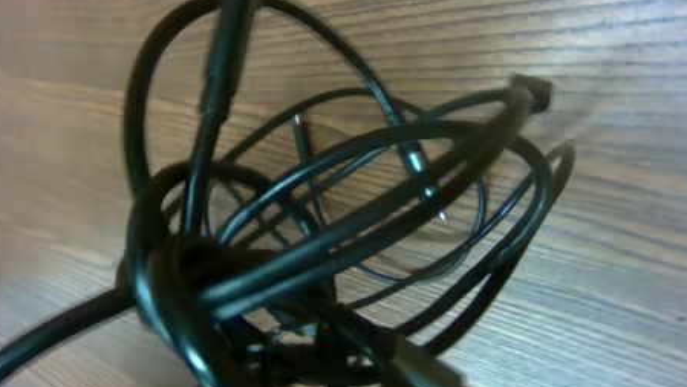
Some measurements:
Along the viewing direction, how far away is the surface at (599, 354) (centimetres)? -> Approximately 26.4 cm.
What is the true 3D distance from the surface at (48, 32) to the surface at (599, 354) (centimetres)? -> Approximately 52.0 cm.
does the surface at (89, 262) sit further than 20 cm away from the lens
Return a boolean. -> True
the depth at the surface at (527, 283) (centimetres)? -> Approximately 27.7 cm.
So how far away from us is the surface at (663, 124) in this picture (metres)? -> Approximately 0.234 m.
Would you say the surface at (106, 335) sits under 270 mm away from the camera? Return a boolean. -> False
